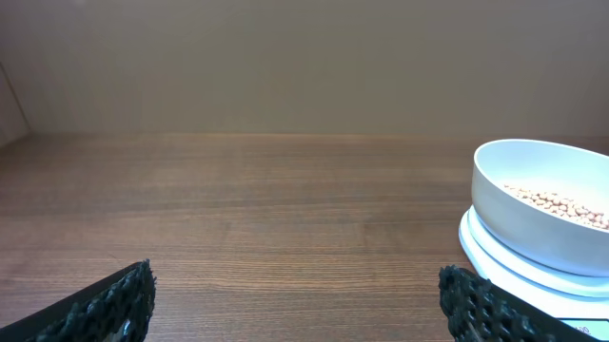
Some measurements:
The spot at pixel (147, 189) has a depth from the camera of 43.5 centimetres.
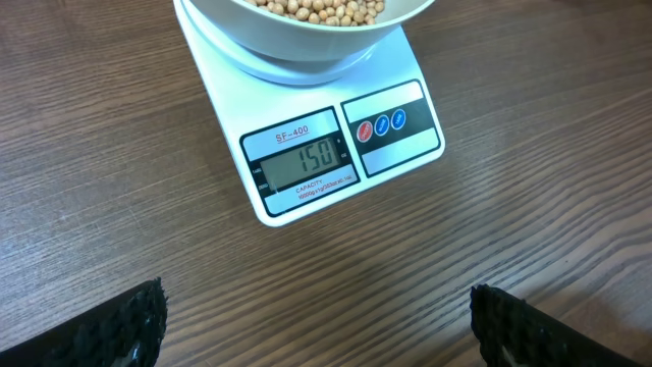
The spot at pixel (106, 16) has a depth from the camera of 21.6 centimetres.
